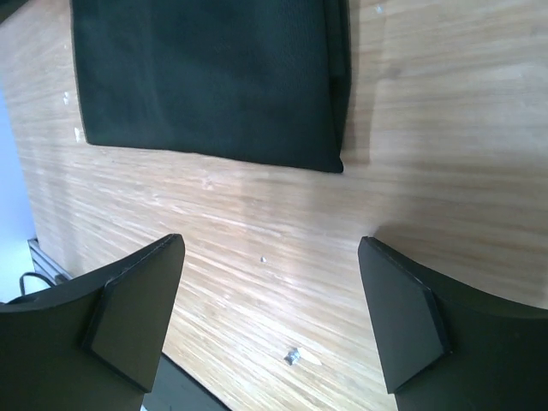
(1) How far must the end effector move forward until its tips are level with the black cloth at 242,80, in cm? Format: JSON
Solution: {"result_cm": 7.0}
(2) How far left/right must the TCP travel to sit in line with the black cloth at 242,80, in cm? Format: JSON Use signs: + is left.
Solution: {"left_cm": 1.4}
